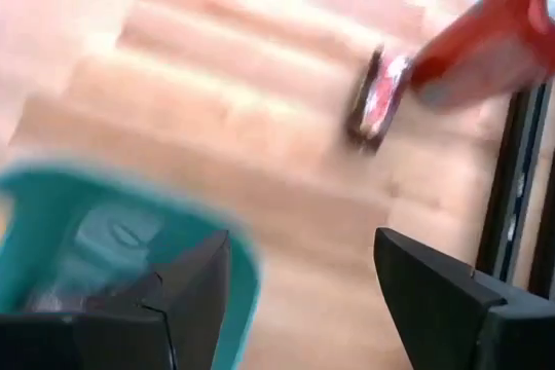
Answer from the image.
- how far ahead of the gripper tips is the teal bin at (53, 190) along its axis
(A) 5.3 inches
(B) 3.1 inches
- (B)
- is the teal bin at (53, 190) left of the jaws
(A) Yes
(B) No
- (A)
